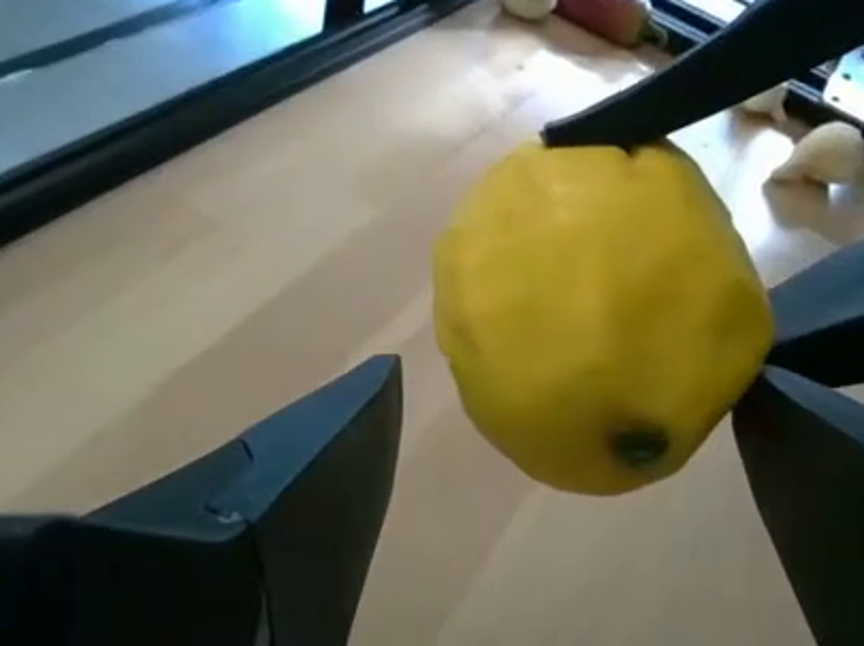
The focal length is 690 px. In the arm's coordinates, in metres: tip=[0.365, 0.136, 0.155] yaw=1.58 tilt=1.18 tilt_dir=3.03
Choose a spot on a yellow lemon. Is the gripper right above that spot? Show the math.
Yellow lemon: at (602, 314)
Going straight down, the gripper lands at: (554, 389)
Gap right in the picture ≈ -0.002 m
Gap up in the picture ≈ -0.007 m (measured parallel to the ground, though from here the point appears above the landing spot)
Picture right, in the arm's axes = (cos(yaw), sin(yaw)) = (cos(1.58), sin(1.58)) = (-0.009, 1.000)
Picture up, in the arm's axes = (-sin(yaw), cos(yaw)) = (-1.000, -0.009)
Move = gap right × picture right + gap up × picture up = -0.002 × (-0.009, 1.000) + (-0.007) × (-1.000, -0.009) = (0.007, -0.002) m
Target = tip + move = (0.365, 0.136) + (0.007, -0.002) = (0.372, 0.134) m
Length of the move = √(0.007² + (-0.002)²) = 0.007 m
Lined up (within 0.02 m)? 0.007 < 0.02, so yes
